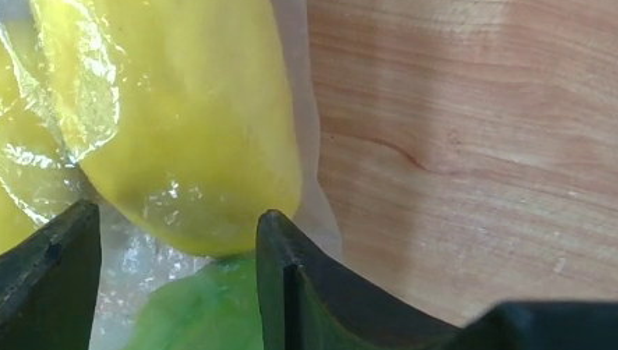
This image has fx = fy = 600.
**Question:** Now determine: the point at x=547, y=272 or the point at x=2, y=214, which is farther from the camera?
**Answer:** point at x=547, y=272

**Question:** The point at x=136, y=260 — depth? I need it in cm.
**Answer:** 16.5

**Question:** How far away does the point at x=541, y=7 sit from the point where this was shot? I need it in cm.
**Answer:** 17.6

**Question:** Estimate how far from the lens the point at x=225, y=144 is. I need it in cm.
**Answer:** 14.3

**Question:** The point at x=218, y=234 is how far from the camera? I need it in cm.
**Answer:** 15.6

